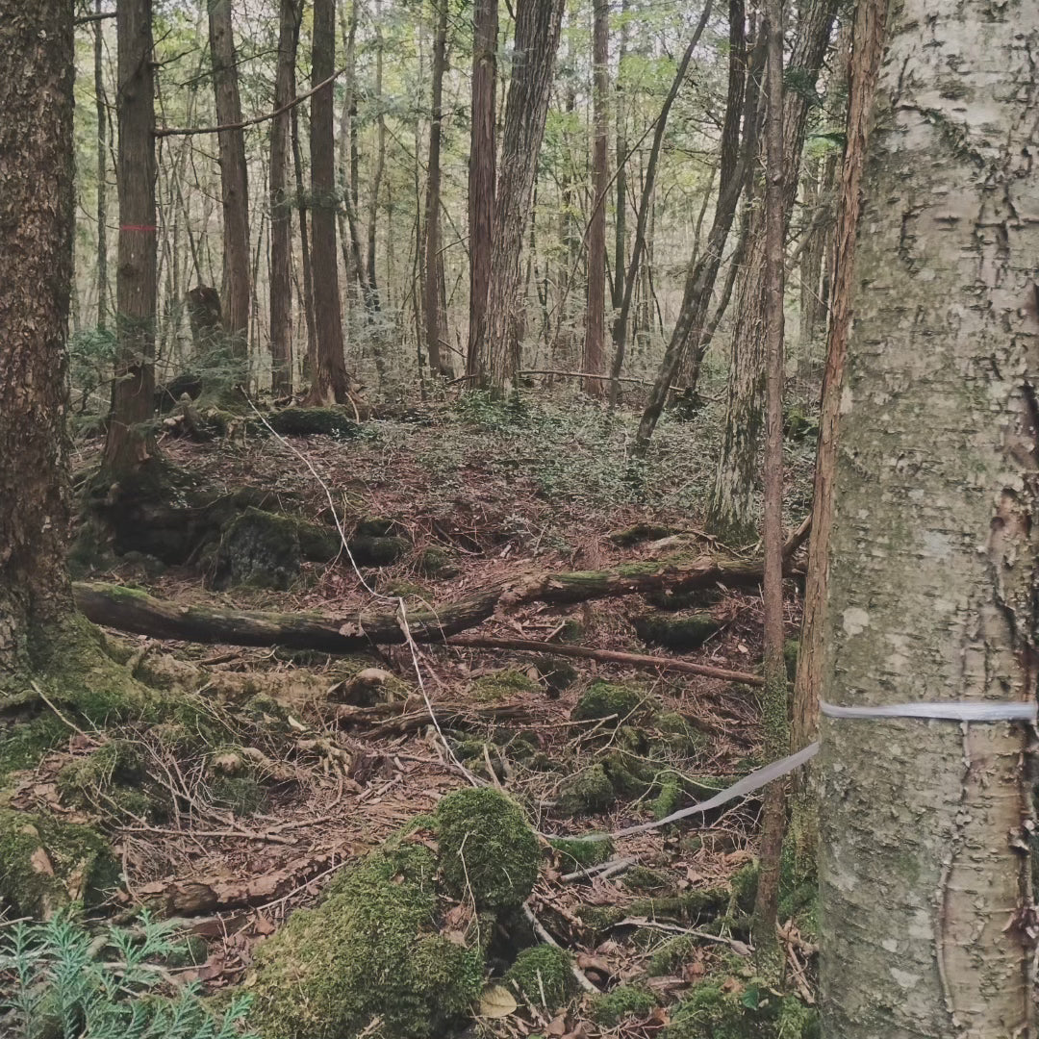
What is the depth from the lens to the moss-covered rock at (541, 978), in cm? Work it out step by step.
Edges: (519, 953), (569, 1001)
Actual span parallel to the image plane ≈ 20.3 cm
Span in pixels = √((569 - 519)² + (1001 - 953)²) = 69 px
Focal length ≈ 790 px
Distance = focal length × actual span / span in pixels = 790 × 20.3 / 69 = 232.4 cm
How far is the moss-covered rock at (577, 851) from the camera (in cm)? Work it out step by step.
Edges: (551, 847), (612, 842)
Actual span parallel to the image plane ≈ 23.6 cm
Span in pixels = √((612 - 551)² + (847 - 842)²) = 61 px
Distance = focal length × actual span / span in pixels = 790 × 23.6 / 61 = 305.6 cm
